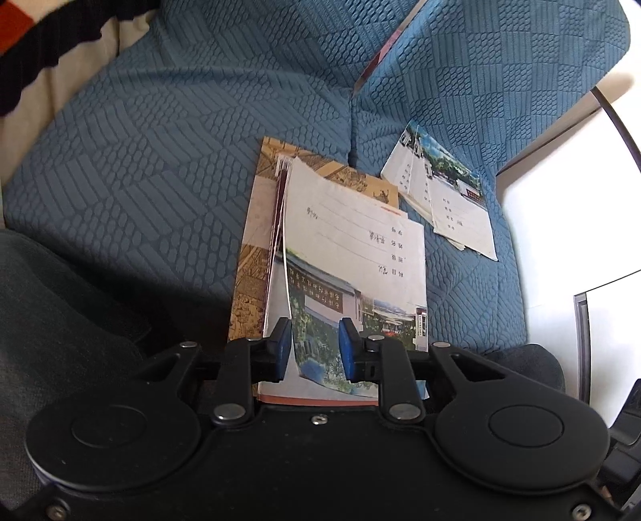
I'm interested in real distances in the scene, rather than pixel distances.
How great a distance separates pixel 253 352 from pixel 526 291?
0.64 meters

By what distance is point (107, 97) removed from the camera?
0.778ft

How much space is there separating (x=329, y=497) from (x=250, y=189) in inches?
11.21

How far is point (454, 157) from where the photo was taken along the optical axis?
0.52 m

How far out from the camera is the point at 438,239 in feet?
1.32

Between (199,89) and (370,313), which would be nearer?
(370,313)

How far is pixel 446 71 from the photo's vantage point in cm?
38.2

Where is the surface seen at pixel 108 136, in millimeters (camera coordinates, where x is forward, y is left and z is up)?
(232, 211, 118)

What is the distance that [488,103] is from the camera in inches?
16.65

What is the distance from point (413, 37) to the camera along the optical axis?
32.6cm

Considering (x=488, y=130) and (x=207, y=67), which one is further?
(x=488, y=130)

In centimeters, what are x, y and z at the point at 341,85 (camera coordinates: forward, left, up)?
(43.2, -3.8, 27.0)

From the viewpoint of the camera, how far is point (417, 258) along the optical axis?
12.16 inches

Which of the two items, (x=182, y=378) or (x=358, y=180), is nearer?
(x=182, y=378)

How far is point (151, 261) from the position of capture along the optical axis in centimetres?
22.4

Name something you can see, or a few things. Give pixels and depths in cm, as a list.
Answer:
- blue sofa cushion (160, 160): 25.8 cm

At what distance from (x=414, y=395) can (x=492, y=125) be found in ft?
1.87

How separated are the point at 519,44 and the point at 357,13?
0.860 feet
